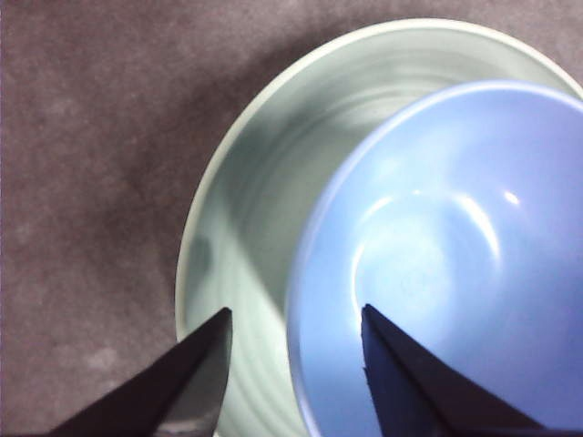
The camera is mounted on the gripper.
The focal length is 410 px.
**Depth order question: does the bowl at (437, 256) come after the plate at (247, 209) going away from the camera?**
yes

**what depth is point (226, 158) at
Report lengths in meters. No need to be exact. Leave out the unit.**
0.13

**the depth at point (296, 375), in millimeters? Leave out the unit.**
108

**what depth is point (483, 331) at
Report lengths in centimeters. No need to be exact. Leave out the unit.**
17

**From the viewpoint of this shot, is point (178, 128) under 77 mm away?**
no

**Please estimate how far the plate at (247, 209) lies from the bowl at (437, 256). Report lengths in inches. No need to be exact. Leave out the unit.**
3

